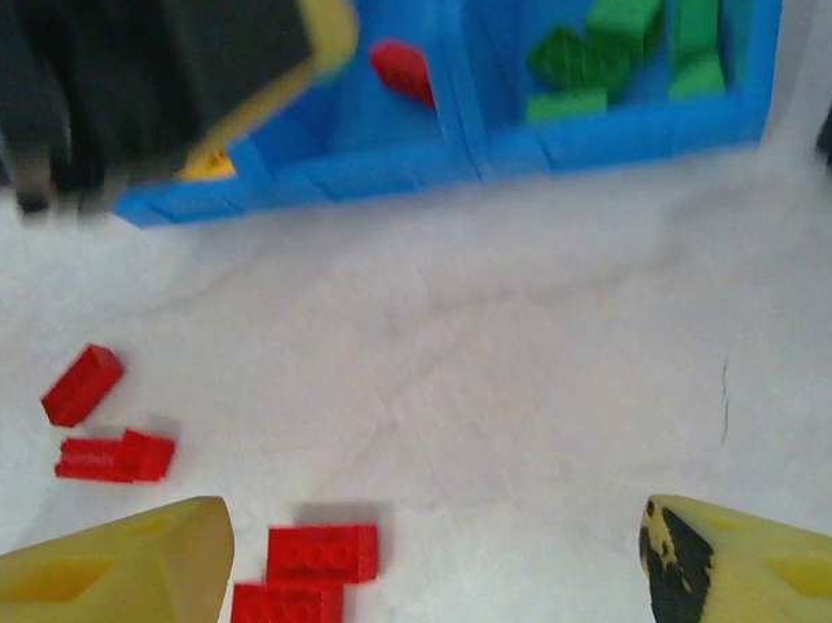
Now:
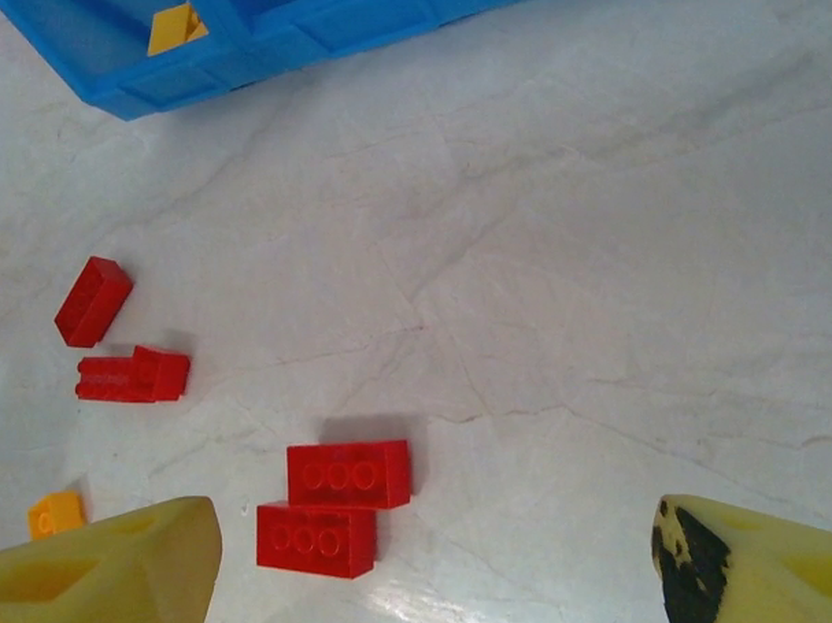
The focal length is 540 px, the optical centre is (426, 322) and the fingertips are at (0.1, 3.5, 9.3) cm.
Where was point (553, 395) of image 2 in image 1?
[501, 489]
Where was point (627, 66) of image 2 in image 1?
[561, 237]
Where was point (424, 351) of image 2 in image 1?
[395, 447]
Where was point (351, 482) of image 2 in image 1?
[326, 561]
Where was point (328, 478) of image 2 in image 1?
[305, 557]
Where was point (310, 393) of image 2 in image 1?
[289, 480]
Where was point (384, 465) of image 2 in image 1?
[357, 545]
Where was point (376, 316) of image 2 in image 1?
[354, 415]
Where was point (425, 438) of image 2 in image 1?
[392, 524]
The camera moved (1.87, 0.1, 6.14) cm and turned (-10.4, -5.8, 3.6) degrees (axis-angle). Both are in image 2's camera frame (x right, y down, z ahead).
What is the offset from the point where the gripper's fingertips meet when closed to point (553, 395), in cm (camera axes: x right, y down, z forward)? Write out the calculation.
Same point in image 1: (501, 489)
Lens distortion: small, but the point shifts too little to triangulate reliably
Depth by eye ≈ 24.5 cm
Right of the camera = (x - centre x) · depth / focal length = (553 - 426) · 24.5 / 540 = 5.8 cm
Down from the camera = (y - centre y) · depth / focal length = (395 - 322) · 24.5 / 540 = 3.3 cm
Offset = (right, down, depth) - fingertips = (5.8, 3.3, 24.5) - (0.1, 3.5, 9.3) = (5.7, -0.2, 15.2) cm
Between the fingers? no
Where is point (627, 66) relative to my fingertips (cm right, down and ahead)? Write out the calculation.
Same point in image 1: (561, 237)
Lens distortion: small
Without the rotation = (561, 237) rotated by (10.4, 5.8, -3.6) degrees = (620, 117)
Disparity in y = 117 - 66 = 51 px
Pixels from centre = 117 - 322 = -205 px
Depth = (focal length · move down - pixels from centre · move ahead) / disparity = (540 · 0.1 - (-205) · 6.14) / 51 = (54 - (-1258.7)) / 51 = 1312.7 / 51 = 25.7 cm
Right of the camera = (x - centre x) · depth / focal length = (627 - 426) · 25.7 / 540 = 9.6 cm
Down from the camera = (y - centre y) · depth / focal length = (66 - 322) · 25.7 / 540 = -12.2 cm
Offset = (right, down, depth) - fingertips = (9.6, -12.2, 25.7) - (0.1, 3.5, 9.3) = (9.5, -15.7, 16.4) cm
Between the fingers? no
